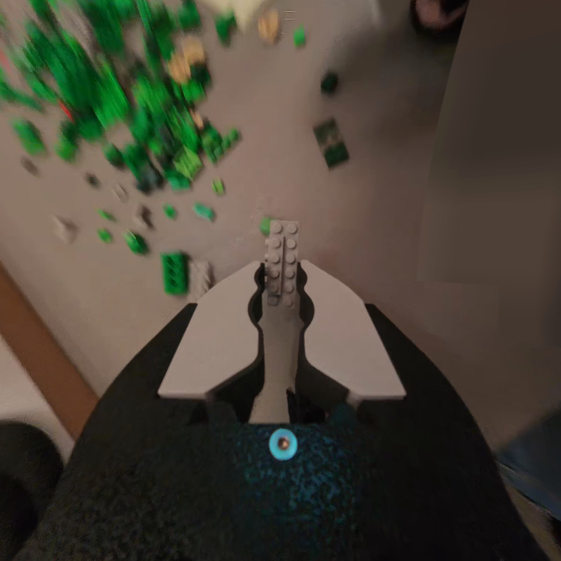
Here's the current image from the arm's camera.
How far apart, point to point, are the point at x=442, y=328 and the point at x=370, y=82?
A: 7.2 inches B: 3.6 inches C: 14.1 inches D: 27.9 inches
A
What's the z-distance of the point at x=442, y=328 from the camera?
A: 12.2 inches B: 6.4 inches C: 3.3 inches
B
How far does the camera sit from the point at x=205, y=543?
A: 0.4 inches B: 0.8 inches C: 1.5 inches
C
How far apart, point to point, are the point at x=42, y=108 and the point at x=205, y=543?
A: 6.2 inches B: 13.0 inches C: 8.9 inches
B
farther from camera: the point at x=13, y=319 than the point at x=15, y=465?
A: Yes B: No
A
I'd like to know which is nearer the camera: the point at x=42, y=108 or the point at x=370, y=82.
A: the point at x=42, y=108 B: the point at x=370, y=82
B
